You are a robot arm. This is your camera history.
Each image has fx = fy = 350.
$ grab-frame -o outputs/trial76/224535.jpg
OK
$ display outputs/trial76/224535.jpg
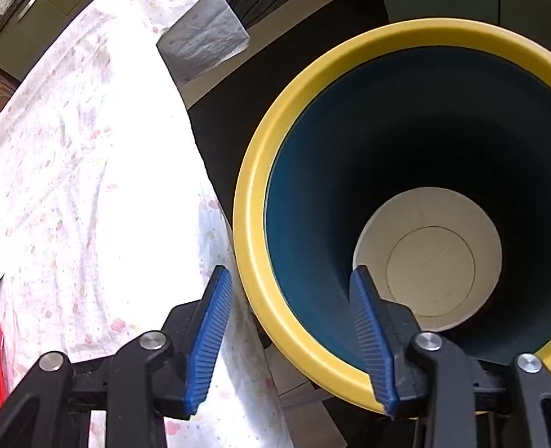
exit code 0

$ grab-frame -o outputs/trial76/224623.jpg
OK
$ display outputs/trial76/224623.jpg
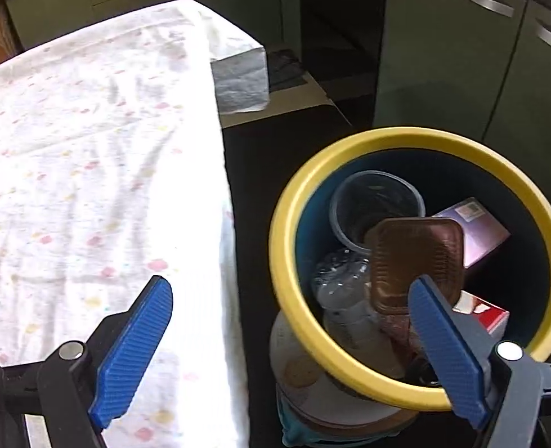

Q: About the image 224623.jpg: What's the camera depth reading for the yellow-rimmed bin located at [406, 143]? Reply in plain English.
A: Its depth is about 11.2 inches.
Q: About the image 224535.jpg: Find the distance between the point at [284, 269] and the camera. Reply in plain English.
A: About 8.3 inches from the camera.
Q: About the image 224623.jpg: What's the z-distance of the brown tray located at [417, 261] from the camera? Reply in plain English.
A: Its depth is about 8.9 inches.
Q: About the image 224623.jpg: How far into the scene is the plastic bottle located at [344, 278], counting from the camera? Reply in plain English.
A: I'd estimate 12.1 inches.
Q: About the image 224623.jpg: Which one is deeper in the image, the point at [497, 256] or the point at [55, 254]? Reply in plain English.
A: That's the point at [497, 256].
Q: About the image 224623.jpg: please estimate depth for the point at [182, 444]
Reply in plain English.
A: 4.8 inches or so.
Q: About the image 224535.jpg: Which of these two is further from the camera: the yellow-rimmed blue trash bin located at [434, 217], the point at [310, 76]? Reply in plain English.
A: Farther: the yellow-rimmed blue trash bin located at [434, 217]
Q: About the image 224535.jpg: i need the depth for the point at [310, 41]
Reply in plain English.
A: 42.7 inches, roughly.
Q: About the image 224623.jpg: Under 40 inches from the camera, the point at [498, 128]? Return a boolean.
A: true
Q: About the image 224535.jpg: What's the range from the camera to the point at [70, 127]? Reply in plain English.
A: Somewhere near 10.6 inches.
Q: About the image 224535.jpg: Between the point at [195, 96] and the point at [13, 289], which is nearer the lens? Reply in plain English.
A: Should be the point at [13, 289].
